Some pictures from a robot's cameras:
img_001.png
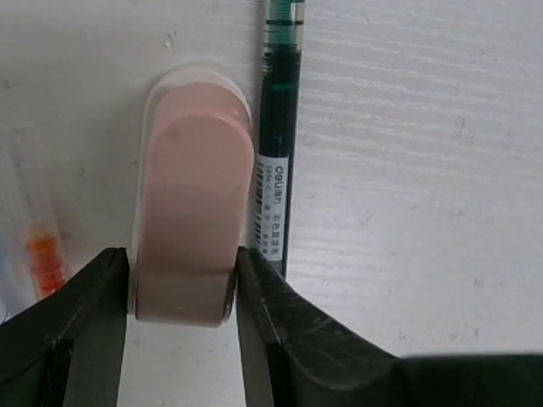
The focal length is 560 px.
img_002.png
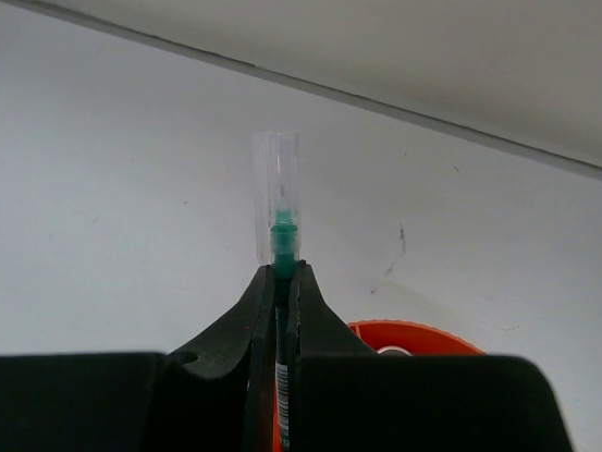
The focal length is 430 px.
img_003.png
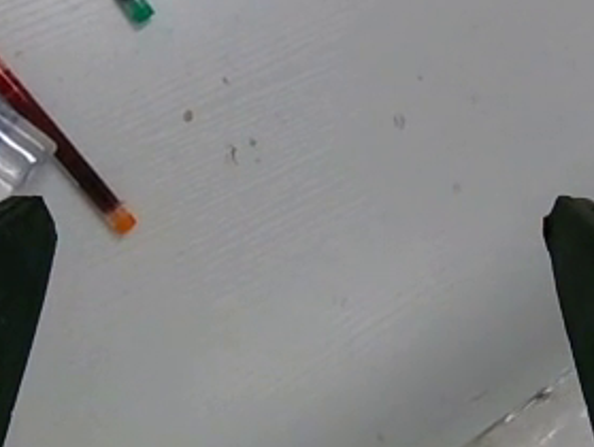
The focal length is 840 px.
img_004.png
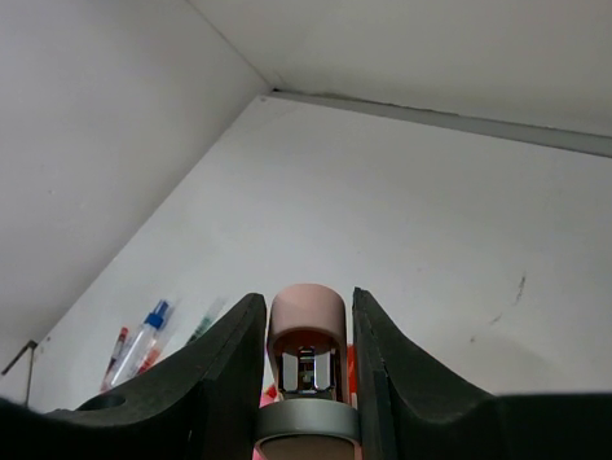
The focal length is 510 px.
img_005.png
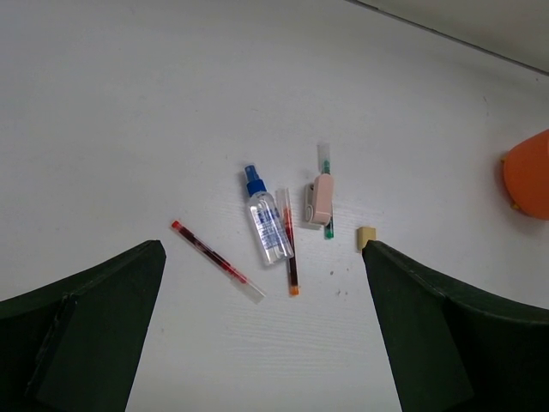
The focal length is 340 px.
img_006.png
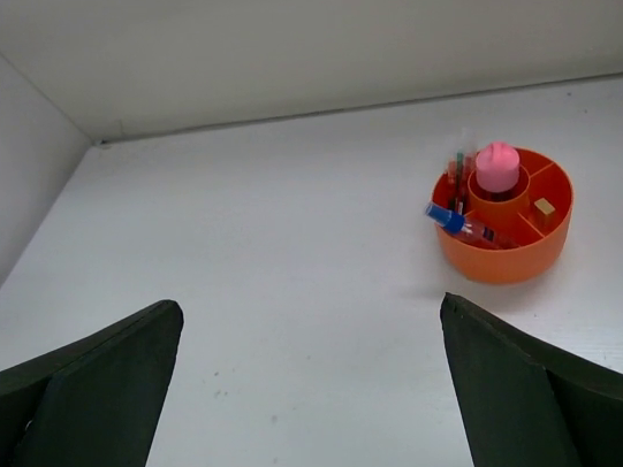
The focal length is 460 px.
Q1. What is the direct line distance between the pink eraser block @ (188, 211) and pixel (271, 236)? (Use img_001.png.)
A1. 1.9 in.

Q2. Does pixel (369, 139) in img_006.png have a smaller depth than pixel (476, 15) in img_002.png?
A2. Nope.

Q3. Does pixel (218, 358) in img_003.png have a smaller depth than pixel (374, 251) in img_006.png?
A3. Yep.

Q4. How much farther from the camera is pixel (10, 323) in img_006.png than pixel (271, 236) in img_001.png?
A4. 24.7 in.

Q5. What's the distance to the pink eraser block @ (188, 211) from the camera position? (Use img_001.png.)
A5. 4.3 in.

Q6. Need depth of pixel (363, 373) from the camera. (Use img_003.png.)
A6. 16.2 in.

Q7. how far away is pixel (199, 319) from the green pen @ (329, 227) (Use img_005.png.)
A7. 8.1 in.

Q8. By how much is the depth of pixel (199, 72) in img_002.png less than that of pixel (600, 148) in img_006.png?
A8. 5.6 in.

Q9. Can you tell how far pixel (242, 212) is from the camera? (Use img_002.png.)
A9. 14.2 in.

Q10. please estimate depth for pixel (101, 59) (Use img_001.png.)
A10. 5.4 in.

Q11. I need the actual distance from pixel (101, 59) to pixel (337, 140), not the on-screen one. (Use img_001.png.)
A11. 2.6 in.

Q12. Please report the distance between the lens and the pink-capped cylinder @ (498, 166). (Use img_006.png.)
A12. 17.6 in.

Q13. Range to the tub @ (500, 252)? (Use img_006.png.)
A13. 18.2 in.

